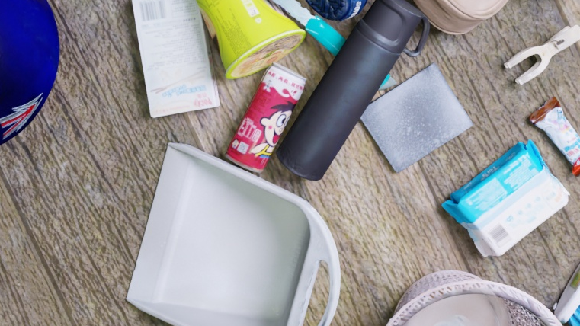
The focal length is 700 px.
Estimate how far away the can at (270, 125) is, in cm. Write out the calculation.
Edges: (290, 69), (242, 167)
True span ≈ 13.7 cm
Span in the image = √((290 − 242)² + (167 − 69)²) = 109 px
Depth = focal length × true span ÷ span in the image = 700 × 13.7 ÷ 109 = 88.0 cm
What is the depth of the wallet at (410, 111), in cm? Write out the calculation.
Edges: (375, 143), (454, 94)
True span ≈ 12.0 cm
Span in the image = √((454 − 375)² + (143 − 94)²) = 93 px
Depth = focal length × true span ÷ span in the image = 700 × 12.0 ÷ 93 = 90.3 cm
